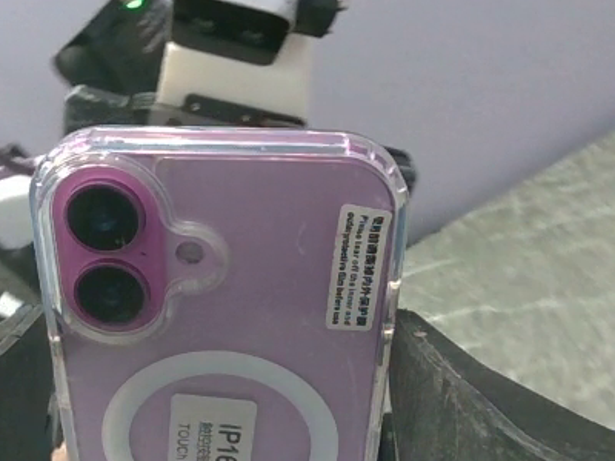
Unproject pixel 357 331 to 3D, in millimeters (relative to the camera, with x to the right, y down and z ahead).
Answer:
(10, 22, 144)

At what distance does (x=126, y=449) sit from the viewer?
0.156m

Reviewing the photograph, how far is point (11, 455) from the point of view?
11.1cm

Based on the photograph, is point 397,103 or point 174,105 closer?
point 174,105

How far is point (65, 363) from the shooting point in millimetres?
144

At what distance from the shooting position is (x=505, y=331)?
642 millimetres

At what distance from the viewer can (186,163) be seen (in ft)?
0.420

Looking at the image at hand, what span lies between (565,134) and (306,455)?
0.704 meters

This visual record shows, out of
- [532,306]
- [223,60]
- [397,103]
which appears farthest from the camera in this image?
[397,103]

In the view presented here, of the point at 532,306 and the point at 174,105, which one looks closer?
the point at 174,105

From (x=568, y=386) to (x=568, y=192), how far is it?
9.30 inches

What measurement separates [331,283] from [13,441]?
0.068m

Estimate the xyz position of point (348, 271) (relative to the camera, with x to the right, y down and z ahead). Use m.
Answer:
(0.008, 0.008, 0.138)

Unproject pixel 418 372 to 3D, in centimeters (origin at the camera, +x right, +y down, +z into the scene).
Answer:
(1.9, 2.5, 11.9)

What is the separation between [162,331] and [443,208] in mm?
730

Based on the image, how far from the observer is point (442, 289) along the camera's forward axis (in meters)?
0.740

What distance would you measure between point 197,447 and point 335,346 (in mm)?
43

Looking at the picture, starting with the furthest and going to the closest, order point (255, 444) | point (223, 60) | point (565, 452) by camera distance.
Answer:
point (223, 60) > point (255, 444) > point (565, 452)

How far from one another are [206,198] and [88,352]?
1.78 inches

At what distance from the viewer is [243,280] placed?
0.452ft

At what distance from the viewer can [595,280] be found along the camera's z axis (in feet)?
2.020

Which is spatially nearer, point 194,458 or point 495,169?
point 194,458

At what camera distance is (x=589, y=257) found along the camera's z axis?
0.636m
